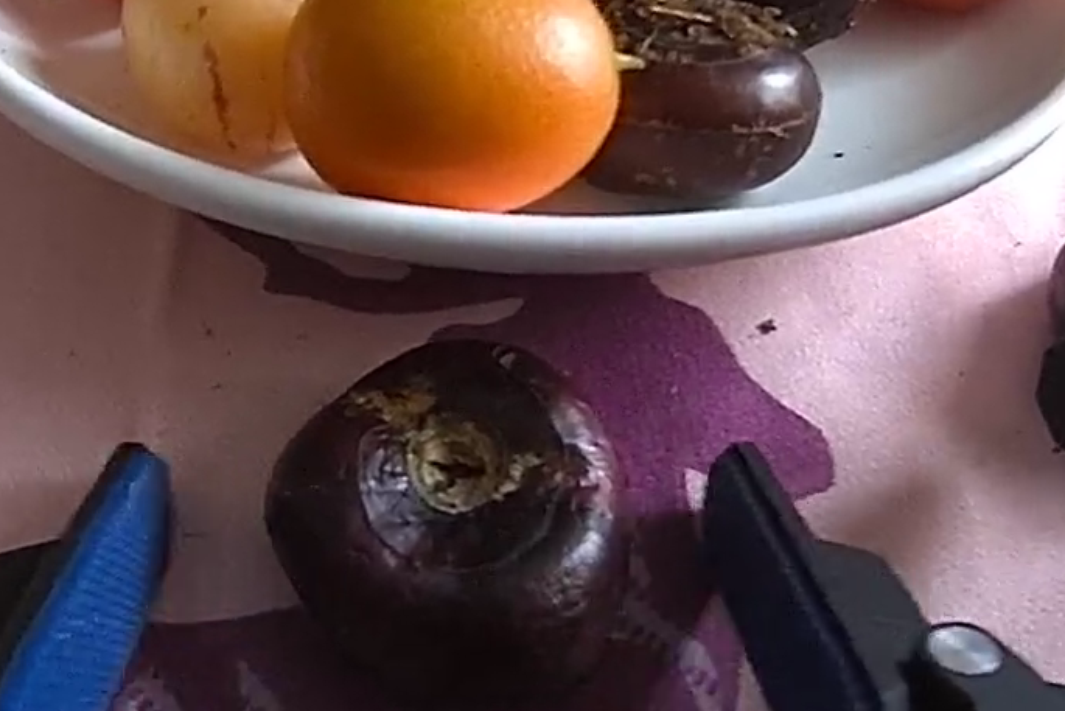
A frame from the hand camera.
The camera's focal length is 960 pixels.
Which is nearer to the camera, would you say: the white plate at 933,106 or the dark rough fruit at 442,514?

The dark rough fruit.

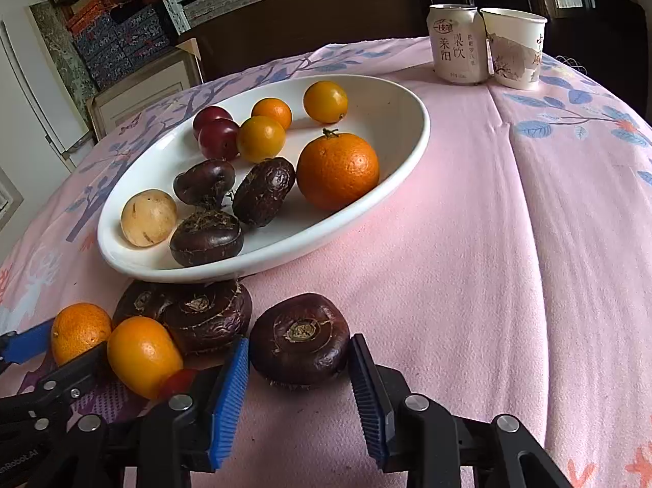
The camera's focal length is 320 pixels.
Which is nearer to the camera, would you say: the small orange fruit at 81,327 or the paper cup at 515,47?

The small orange fruit.

